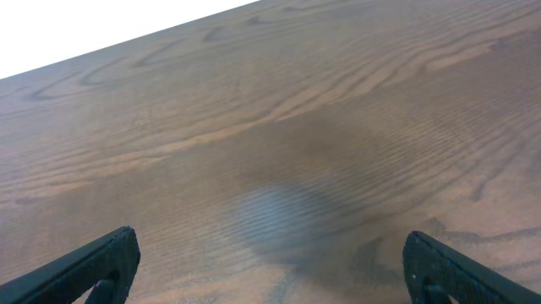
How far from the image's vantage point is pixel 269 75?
1.367ft

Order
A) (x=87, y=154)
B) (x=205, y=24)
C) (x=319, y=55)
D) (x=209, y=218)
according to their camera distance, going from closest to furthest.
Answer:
(x=209, y=218), (x=87, y=154), (x=319, y=55), (x=205, y=24)

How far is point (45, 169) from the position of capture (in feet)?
1.22

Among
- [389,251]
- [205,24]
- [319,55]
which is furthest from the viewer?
[205,24]

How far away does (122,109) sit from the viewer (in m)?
0.42

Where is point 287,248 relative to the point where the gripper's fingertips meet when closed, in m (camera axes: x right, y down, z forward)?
(0.019, 0.058, 0.164)

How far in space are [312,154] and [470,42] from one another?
0.30 meters

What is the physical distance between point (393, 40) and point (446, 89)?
0.405 feet

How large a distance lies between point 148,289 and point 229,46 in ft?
1.28

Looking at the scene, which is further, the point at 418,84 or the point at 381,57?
the point at 381,57

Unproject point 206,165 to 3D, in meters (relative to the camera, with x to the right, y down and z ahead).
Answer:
(-0.075, 0.017, 0.334)

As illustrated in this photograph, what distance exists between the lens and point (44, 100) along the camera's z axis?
18.68 inches

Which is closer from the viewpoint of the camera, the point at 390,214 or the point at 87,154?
the point at 390,214

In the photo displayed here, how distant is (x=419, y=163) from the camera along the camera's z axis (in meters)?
0.29

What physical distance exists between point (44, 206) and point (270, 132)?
295 mm

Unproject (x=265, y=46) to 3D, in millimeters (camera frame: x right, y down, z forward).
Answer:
(-4, -179, 467)

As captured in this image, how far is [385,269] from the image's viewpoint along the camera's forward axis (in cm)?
23.5

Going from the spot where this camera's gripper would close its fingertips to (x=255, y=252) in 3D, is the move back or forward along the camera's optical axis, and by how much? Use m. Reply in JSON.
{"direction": "forward", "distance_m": 0.167}

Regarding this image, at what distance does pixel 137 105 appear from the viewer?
0.42 meters

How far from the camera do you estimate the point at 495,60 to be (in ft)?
1.19

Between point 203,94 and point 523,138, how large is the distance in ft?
1.30

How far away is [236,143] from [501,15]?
17.72 inches

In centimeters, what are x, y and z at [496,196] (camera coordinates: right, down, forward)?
(21.7, 4.3, 25.8)

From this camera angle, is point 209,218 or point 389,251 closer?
point 389,251

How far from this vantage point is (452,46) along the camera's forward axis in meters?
0.39

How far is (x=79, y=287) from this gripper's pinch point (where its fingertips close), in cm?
5.4

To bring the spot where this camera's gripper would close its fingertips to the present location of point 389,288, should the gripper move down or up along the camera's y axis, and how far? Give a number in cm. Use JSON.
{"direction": "down", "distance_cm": 8.0}
